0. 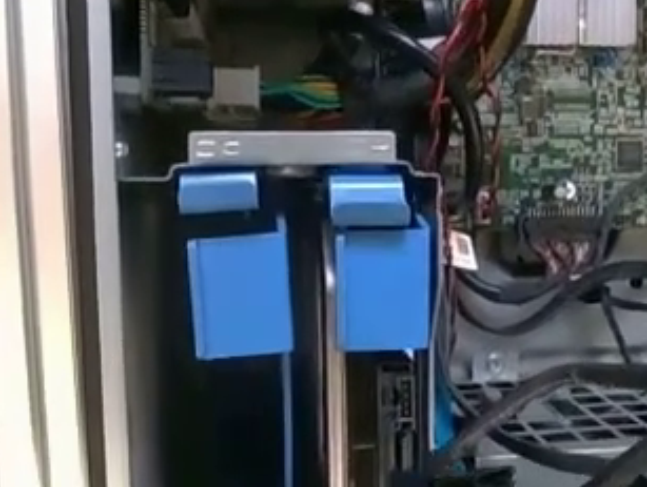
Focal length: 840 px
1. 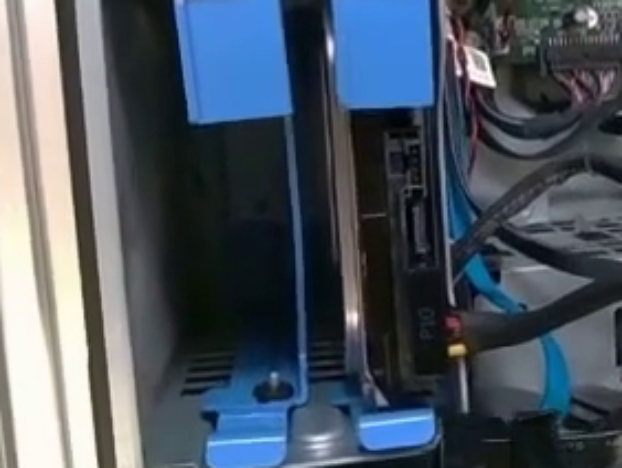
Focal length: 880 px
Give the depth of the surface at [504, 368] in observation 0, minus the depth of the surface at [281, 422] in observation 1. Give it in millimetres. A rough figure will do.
143 mm.
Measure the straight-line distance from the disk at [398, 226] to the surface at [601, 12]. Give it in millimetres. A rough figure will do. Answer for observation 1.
175 mm.
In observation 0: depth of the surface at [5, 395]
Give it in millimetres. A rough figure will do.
326 mm.
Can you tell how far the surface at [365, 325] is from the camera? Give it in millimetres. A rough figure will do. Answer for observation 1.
194 mm.
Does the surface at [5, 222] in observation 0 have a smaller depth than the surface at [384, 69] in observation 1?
Nope.
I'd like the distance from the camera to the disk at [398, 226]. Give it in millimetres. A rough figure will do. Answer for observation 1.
190 mm.
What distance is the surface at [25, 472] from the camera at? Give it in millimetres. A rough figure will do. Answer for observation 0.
328 mm.
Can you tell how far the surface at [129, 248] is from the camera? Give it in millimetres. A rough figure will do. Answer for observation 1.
180 mm.
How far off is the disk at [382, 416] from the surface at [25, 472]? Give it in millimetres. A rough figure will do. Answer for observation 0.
195 mm.
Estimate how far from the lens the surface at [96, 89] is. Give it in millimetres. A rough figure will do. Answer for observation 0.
163 mm.
